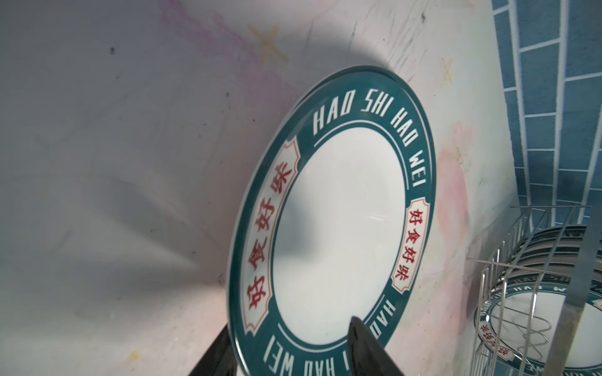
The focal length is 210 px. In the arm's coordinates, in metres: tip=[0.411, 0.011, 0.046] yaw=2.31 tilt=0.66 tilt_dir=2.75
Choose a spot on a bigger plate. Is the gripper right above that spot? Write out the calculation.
Bigger plate: pixel (333, 223)
Going straight down, the gripper lands at: (270, 305)
Error right in the picture ≈ 0.052 m
Error up in the picture ≈ 0.029 m
Picture right, in the arm's axes = (cos(yaw), sin(yaw)) = (cos(2.31), sin(2.31)) = (-0.674, 0.739)
Picture up, in the arm's axes = (-sin(yaw), cos(yaw)) = (-0.739, -0.674)
Move = error right · picture right + error up · picture up = 0.052 · (-0.674, 0.739) + 0.029 · (-0.739, -0.674) = (-0.056, 0.019) m
Target = tip + move = (0.411, 0.011) + (-0.056, 0.019) = (0.355, 0.030) m
Distance to move = √((-0.056)² + 0.019²) = 0.059 m
Lined up (within 0.02 m)? 0.059 ≥ 0.02, so no
